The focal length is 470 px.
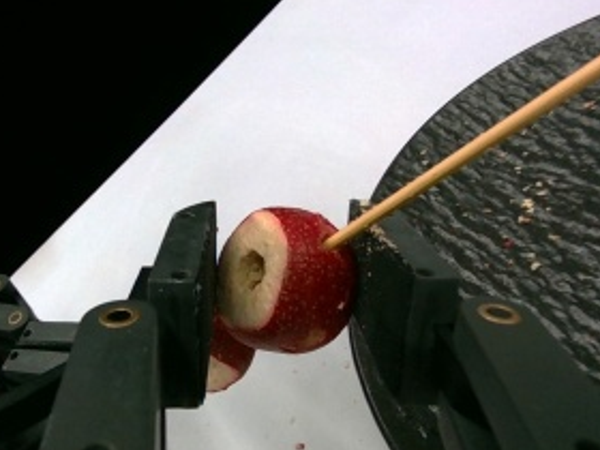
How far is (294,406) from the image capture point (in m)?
0.190

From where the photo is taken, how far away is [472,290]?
16.7 cm

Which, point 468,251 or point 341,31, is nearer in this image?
point 468,251

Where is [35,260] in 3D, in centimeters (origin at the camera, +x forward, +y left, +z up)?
(43.6, 26.2, -3.5)

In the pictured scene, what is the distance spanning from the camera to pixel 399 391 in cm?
8.0

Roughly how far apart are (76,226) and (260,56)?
23.8 cm

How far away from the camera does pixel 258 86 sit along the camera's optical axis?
39.4 cm

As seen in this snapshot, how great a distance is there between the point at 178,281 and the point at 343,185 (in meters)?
0.192

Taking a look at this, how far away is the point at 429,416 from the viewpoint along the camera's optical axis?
140mm

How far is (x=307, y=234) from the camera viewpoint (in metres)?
0.089

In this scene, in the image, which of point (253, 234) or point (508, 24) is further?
point (508, 24)

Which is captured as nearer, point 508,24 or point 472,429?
point 472,429

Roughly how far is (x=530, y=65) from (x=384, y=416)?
153mm

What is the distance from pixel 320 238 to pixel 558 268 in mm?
105

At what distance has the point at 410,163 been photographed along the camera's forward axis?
204 millimetres

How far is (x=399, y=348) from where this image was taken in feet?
0.259

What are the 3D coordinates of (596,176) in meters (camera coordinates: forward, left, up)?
(0.169, -0.101, 0.017)
